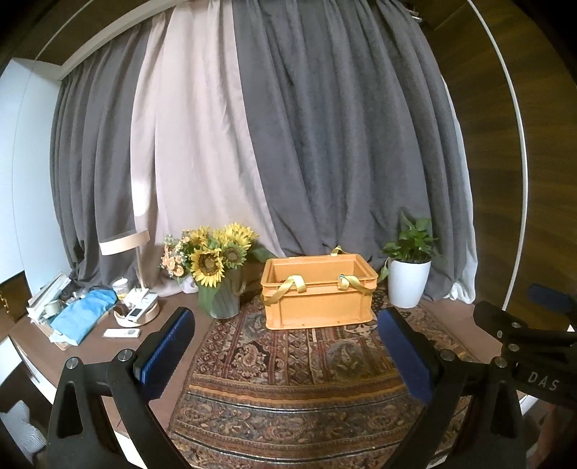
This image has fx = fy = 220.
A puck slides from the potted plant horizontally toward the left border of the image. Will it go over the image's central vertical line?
yes
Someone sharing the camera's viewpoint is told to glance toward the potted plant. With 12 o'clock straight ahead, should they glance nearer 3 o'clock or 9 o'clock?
3 o'clock
